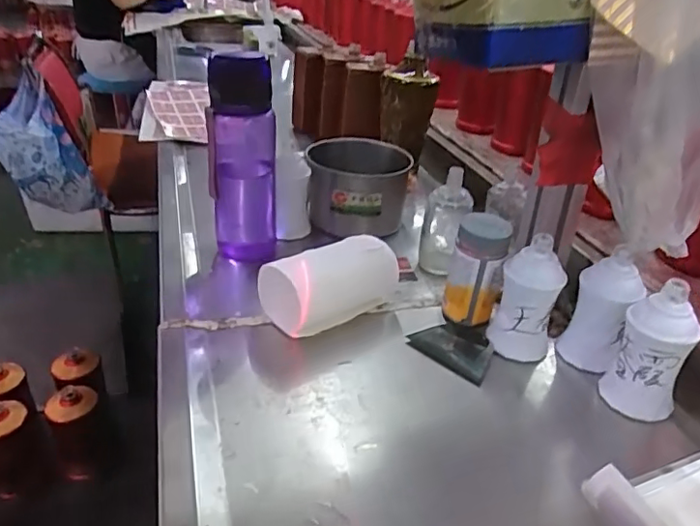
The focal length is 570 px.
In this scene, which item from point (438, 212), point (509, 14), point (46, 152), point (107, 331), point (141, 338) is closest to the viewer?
point (509, 14)

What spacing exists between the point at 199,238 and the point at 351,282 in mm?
727

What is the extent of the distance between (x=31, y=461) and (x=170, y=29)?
1.587 meters

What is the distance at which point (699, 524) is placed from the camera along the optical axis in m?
0.323

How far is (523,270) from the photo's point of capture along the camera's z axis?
516mm

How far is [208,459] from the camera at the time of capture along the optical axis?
40.1 centimetres

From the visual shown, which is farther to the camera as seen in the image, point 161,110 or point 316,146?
point 161,110

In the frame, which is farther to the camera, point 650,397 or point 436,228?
point 436,228

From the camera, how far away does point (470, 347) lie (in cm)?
54.5

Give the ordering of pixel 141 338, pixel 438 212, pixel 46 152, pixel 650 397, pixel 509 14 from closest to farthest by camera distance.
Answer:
pixel 509 14 < pixel 650 397 < pixel 438 212 < pixel 46 152 < pixel 141 338

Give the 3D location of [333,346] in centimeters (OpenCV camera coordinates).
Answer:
(-1.6, 8.0, 53.8)

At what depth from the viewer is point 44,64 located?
4.995 ft

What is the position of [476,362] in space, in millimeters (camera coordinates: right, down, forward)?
(117, 92, 526)

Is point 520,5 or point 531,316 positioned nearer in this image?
point 520,5

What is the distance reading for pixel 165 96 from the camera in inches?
41.98

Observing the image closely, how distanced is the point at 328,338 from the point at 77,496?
80.4 cm

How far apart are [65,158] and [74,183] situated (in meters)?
0.074

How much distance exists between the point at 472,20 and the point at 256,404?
1.108ft

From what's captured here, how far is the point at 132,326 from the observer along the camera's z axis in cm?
164.8

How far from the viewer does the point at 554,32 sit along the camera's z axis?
0.408m

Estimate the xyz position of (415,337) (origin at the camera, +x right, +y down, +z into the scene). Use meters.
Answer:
(0.065, 0.074, 0.561)

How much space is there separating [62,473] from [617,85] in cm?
112.9

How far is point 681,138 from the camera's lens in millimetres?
408
